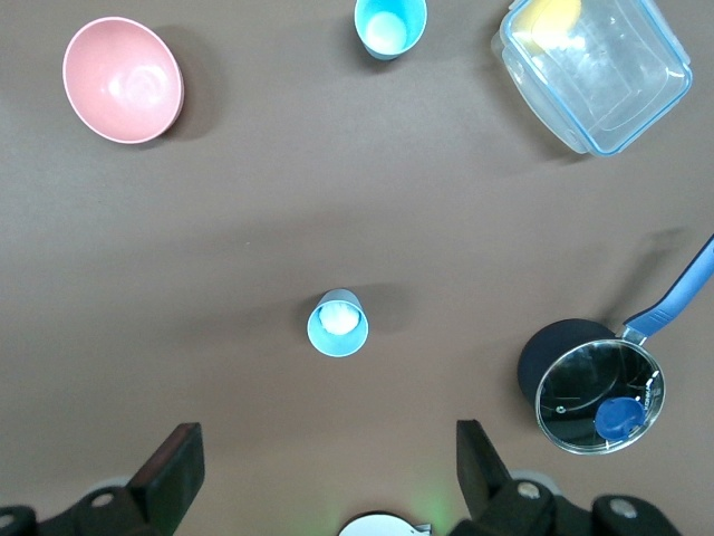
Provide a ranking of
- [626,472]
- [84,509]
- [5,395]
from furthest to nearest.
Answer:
[626,472]
[5,395]
[84,509]

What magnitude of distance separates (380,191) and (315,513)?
0.538 m

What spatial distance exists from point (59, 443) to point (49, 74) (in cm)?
54.6

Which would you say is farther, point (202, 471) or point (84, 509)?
point (202, 471)

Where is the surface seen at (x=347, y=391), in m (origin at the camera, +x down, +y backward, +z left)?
(0.185, -0.656, 0.019)

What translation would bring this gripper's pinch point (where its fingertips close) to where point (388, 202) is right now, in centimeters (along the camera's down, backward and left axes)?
(-15.0, -41.8, -5.0)

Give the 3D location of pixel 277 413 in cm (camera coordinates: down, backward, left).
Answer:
(22.2, -66.5, 12.8)

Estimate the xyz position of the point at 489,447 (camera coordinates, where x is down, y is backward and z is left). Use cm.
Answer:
(5.2, -12.7, -3.8)

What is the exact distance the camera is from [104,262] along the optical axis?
60.1 cm

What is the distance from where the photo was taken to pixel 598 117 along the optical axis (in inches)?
20.56

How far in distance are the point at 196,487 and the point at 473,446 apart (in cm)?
9.3

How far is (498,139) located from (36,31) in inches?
23.29

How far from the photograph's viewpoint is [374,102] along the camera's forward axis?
549 millimetres

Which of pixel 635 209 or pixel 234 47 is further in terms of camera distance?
pixel 635 209

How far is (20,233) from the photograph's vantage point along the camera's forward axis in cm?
59.0

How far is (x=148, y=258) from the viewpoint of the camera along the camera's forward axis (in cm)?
60.0

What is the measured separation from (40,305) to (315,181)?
1.433 feet

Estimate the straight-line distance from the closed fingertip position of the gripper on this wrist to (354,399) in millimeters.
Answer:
514

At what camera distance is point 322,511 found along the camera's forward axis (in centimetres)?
71.5

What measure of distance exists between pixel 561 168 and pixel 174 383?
0.635m

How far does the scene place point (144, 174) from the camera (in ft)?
1.872

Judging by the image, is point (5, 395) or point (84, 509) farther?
point (5, 395)

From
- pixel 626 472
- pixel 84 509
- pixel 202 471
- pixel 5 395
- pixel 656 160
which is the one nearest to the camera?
pixel 84 509

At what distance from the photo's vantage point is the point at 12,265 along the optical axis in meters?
0.601

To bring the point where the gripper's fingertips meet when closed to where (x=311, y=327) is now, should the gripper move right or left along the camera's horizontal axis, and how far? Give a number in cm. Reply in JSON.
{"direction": "left", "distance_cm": 5.4}

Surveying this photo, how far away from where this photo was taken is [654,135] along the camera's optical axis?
1.836ft

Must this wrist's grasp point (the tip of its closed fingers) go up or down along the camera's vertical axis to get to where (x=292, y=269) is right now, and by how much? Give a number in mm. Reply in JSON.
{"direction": "up", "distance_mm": 60}
